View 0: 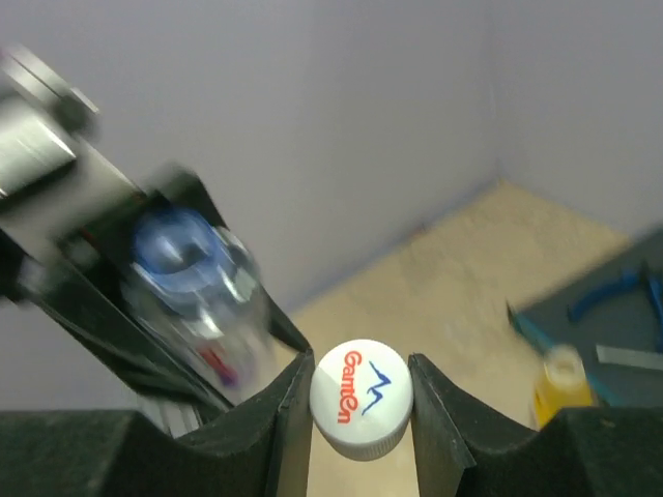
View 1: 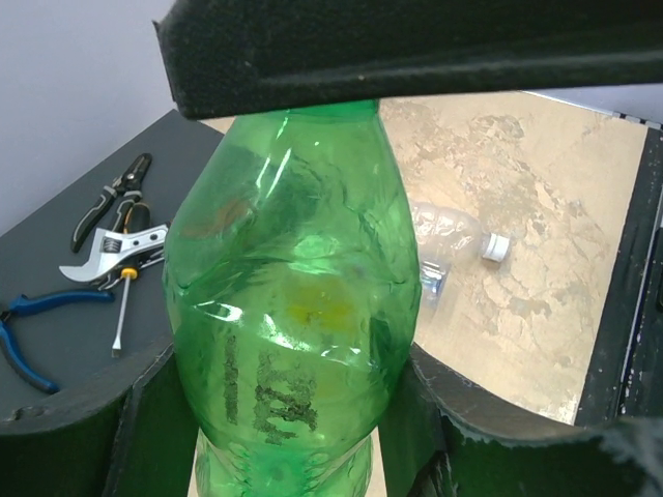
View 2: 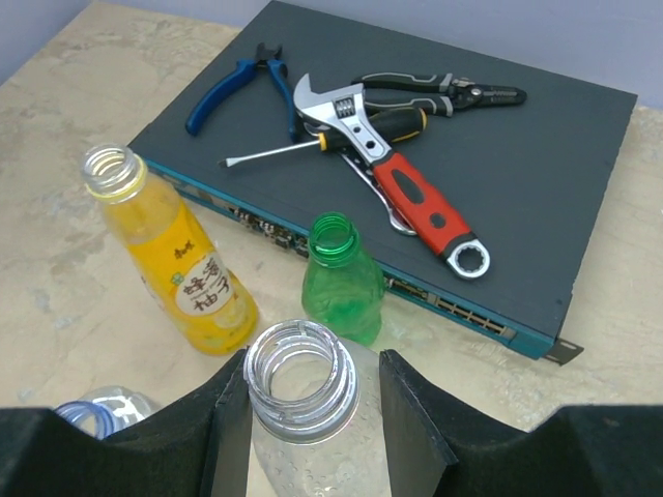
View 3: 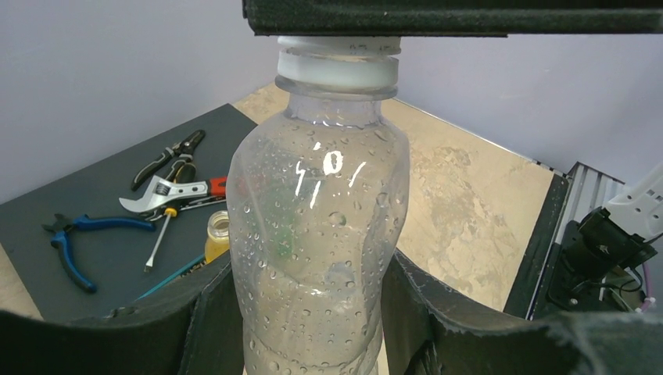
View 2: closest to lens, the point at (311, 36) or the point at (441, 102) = point at (441, 102)
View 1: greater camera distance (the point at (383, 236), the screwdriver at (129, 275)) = screwdriver at (129, 275)
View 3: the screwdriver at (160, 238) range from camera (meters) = 0.490
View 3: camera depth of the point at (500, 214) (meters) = 0.651
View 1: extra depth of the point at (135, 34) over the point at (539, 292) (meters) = 0.094
